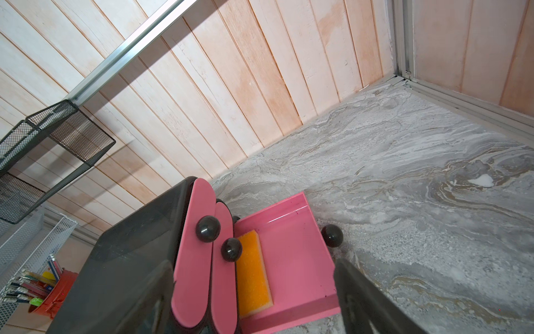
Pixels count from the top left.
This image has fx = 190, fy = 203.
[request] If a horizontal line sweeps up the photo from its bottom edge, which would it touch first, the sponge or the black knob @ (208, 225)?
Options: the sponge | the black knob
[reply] the sponge
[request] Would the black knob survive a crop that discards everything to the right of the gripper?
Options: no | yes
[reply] yes
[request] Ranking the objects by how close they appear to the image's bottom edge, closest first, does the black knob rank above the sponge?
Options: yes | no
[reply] no
